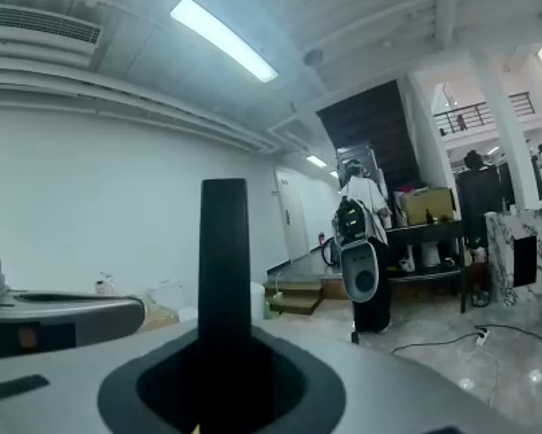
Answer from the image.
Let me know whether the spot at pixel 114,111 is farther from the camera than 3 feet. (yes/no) yes
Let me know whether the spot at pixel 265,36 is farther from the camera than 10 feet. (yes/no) no
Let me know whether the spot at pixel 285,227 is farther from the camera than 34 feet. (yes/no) no
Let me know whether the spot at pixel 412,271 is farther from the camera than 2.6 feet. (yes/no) yes
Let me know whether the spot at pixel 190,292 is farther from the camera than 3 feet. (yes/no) yes
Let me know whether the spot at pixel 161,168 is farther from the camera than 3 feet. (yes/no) yes
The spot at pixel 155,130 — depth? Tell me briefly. The estimated depth of the spot at pixel 155,130 from the camera is 6.6 feet.
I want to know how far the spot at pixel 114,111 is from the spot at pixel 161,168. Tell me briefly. Between the spot at pixel 114,111 and the spot at pixel 161,168, the distance is 2.6 feet.
